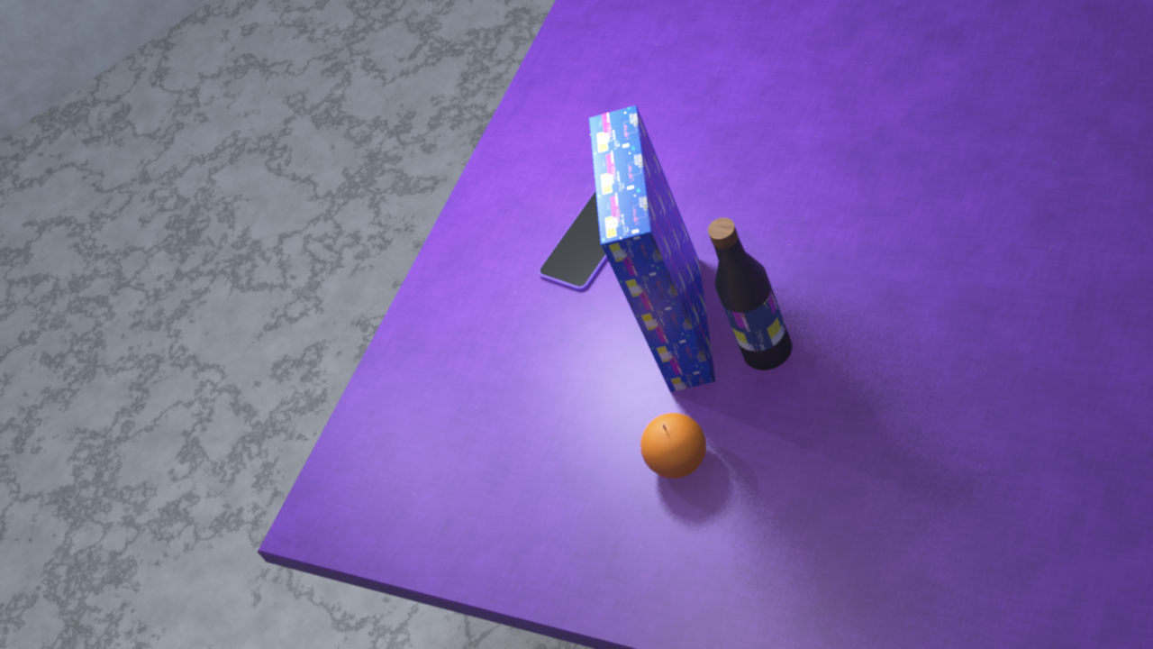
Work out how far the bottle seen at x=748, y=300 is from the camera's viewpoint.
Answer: 2.01 metres.
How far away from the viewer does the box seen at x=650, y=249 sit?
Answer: 1.93 metres.
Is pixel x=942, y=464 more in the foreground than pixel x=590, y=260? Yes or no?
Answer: Yes.
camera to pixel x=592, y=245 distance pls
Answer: 2.30 metres.
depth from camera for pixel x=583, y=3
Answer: 2.60 metres.
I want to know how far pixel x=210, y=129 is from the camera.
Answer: 4.14 metres.
